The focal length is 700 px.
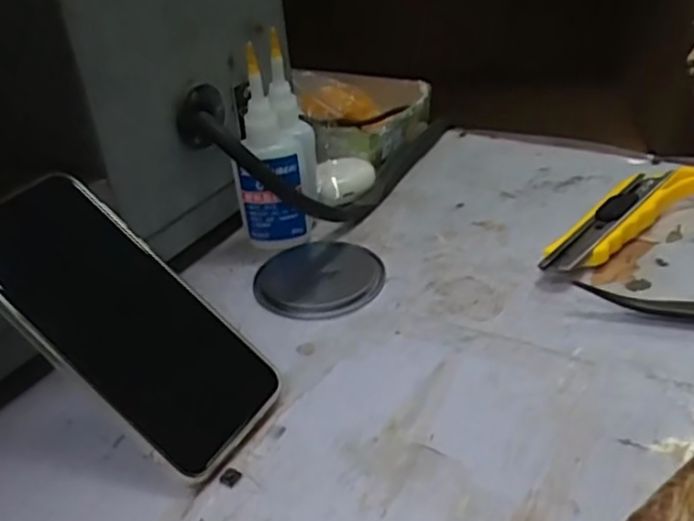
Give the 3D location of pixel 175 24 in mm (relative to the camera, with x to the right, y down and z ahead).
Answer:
(-104, -143, 417)

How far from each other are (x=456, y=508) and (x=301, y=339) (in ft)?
0.452

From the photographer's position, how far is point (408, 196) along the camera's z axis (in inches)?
21.35

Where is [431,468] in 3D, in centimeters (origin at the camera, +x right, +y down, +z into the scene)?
(3.7, 9.2, 31.0)

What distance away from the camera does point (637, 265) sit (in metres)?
0.431

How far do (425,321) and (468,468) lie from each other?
109 mm

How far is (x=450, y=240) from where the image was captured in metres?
0.476

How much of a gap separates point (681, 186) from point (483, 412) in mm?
242

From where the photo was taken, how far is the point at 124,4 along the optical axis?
1.223ft

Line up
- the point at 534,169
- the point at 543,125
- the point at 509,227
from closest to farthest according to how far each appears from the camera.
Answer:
the point at 509,227 < the point at 534,169 < the point at 543,125

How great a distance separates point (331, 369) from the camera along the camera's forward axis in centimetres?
37.4

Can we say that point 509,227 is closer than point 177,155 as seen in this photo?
No

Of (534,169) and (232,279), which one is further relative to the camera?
(534,169)

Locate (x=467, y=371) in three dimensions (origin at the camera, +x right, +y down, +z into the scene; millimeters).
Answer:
(62, 57, 363)

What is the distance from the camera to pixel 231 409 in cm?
33.6

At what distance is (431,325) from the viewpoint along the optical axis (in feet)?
1.305

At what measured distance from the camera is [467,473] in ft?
1.002

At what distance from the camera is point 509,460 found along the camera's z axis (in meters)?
0.311

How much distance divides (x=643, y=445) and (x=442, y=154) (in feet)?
1.100

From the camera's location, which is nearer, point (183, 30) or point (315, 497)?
point (315, 497)

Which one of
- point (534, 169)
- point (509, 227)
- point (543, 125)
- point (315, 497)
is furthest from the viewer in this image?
point (543, 125)

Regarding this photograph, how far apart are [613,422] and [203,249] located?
0.941ft

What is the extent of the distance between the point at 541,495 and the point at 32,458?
9.46 inches
